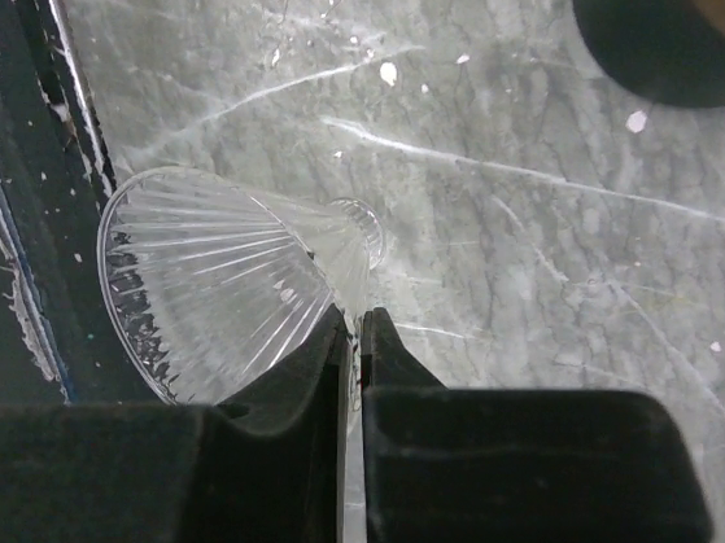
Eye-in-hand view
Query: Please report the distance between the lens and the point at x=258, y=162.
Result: About 22.0 cm
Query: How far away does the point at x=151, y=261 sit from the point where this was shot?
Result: About 17.6 cm
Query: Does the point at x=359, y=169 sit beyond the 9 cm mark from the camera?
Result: Yep
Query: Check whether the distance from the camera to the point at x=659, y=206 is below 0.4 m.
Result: Yep
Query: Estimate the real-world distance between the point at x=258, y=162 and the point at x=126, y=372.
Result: About 13.6 cm
